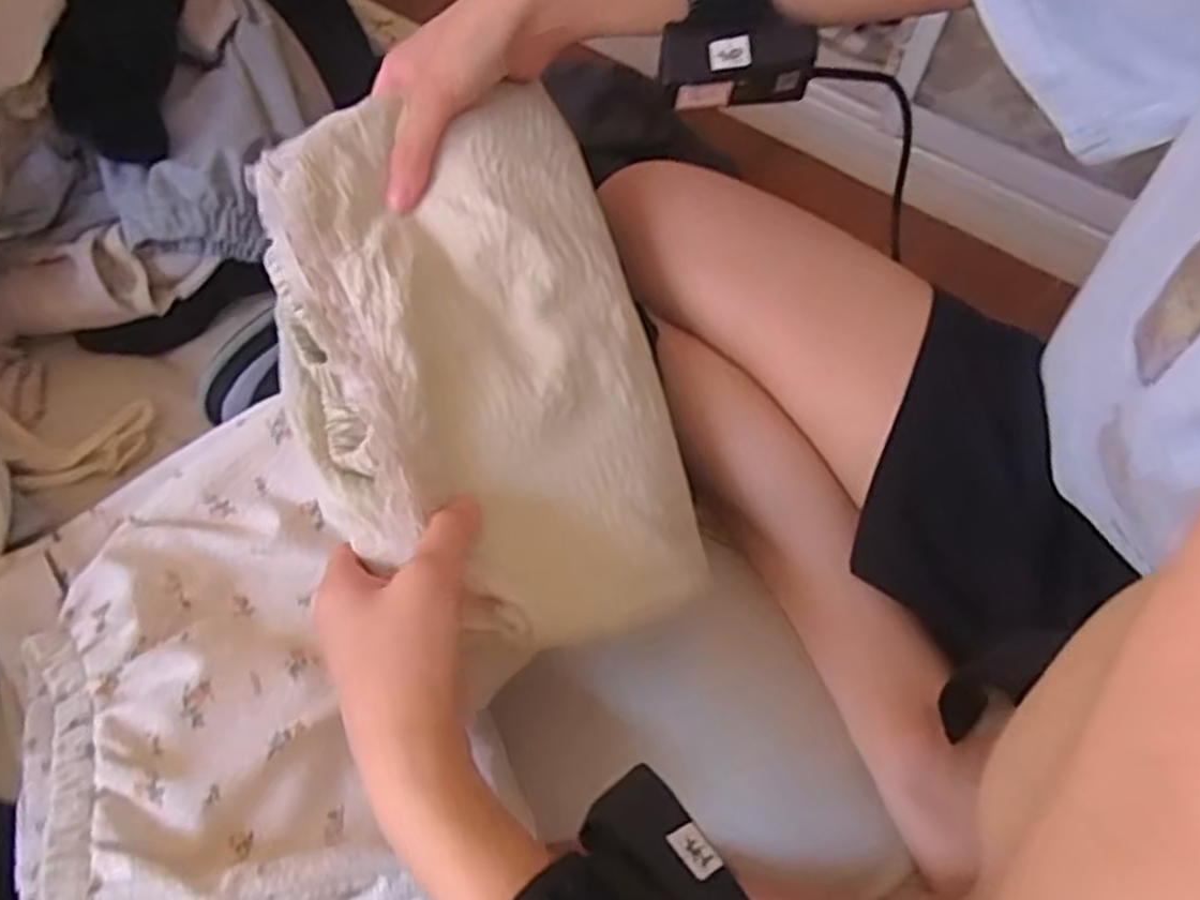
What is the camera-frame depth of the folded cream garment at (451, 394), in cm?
39.8
